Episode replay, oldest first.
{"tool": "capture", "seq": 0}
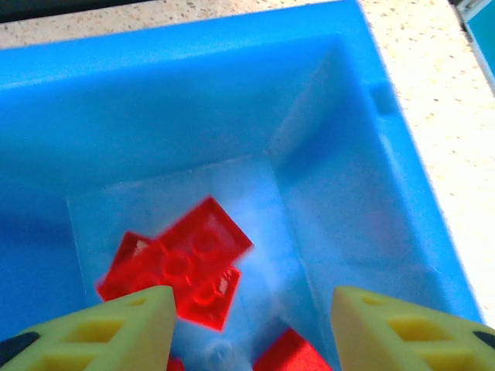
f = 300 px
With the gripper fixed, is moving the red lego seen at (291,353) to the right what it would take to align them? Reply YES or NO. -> NO
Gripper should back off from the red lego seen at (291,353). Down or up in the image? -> up
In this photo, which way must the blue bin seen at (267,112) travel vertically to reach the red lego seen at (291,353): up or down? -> down
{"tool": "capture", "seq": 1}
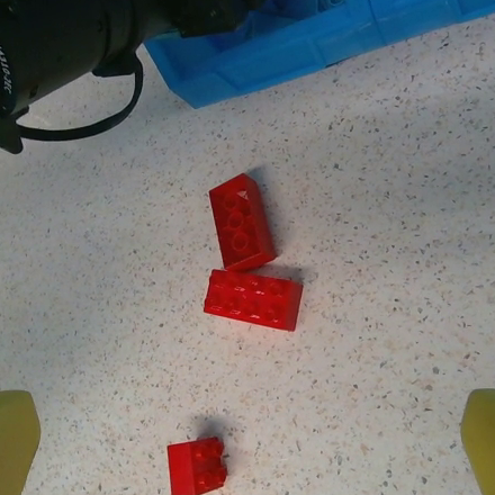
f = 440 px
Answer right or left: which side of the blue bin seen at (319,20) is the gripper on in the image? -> left
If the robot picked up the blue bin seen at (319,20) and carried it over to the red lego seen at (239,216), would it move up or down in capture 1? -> down
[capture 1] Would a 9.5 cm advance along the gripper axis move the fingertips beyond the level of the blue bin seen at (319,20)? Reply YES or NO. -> NO
